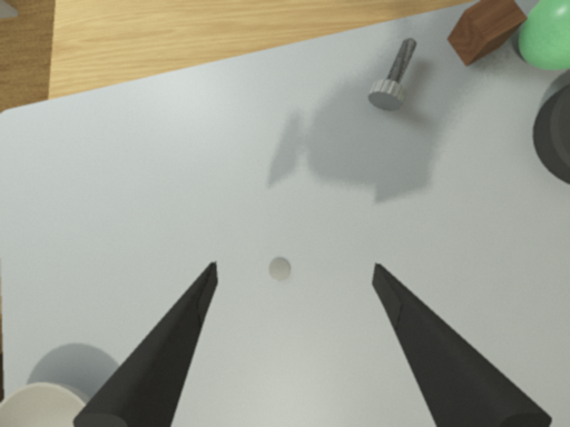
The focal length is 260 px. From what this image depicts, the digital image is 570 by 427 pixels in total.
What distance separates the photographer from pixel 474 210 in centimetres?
21.4

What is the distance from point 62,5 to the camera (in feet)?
0.979

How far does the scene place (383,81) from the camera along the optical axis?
206mm

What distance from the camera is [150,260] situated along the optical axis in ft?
0.849

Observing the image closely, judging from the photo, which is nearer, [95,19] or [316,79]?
[316,79]

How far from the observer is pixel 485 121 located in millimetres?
216

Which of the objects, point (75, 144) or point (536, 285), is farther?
point (75, 144)

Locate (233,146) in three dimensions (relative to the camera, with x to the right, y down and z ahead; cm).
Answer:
(-5.0, -6.6, 25.2)

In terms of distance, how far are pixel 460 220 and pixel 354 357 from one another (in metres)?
0.146

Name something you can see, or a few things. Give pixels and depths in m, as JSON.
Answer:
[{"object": "coin", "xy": [279, 269], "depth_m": 0.235}, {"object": "cube", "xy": [484, 28], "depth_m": 0.192}, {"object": "bolt", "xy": [390, 89], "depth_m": 0.203}]

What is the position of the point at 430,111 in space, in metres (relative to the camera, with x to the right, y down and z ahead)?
(0.126, -0.088, 0.224)

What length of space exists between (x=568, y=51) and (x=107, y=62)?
0.406 m

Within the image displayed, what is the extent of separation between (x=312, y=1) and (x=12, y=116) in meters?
0.356

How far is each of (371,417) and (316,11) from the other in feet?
1.211

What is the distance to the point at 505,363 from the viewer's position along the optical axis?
0.204 metres

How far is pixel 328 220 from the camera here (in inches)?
9.16

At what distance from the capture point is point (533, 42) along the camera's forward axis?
187mm
